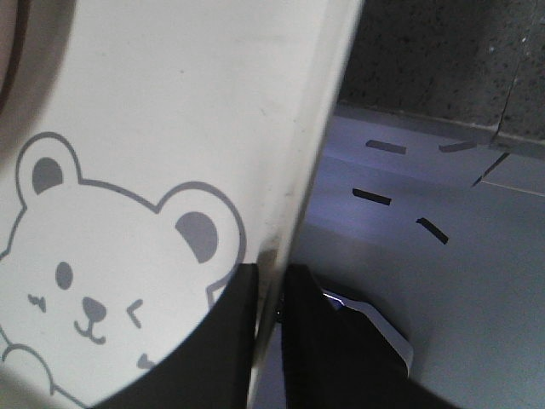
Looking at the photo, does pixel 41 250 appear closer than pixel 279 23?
No

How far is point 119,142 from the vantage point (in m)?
0.152

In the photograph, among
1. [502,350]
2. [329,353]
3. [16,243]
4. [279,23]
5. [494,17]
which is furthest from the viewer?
[502,350]

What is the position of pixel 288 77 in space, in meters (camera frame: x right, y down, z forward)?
(0.005, -0.035, 0.132)

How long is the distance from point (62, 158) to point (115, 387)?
8.9cm

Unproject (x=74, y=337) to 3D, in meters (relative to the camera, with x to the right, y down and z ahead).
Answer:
(-0.076, 0.057, 0.165)

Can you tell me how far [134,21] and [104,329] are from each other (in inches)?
4.43

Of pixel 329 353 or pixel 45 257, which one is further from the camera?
pixel 45 257

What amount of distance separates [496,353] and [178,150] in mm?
1030

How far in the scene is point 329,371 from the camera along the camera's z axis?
0.222 ft

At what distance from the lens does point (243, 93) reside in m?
0.137

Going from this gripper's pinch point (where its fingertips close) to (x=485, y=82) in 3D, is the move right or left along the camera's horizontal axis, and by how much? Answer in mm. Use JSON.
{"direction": "right", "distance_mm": 117}

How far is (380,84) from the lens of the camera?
9.80 inches

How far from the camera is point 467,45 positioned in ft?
0.778

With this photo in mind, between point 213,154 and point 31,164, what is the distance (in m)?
0.083

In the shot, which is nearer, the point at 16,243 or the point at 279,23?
the point at 279,23

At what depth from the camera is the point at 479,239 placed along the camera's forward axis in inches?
37.00

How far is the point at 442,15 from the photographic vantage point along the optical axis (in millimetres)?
240

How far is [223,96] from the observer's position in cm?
13.9

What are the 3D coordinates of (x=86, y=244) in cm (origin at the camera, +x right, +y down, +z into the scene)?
(-7.0, 2.1, 16.0)

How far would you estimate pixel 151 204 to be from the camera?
0.485 feet

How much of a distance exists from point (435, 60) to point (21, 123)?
21.1 cm

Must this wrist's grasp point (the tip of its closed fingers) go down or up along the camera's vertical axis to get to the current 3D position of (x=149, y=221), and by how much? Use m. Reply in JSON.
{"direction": "up", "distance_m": 0.019}

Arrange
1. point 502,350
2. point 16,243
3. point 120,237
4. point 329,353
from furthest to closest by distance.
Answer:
point 502,350 > point 16,243 > point 120,237 > point 329,353

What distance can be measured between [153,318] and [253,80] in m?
0.089

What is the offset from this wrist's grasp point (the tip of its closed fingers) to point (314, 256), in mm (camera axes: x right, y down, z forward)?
(112, 146, 993)

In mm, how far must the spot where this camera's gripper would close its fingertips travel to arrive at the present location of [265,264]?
15
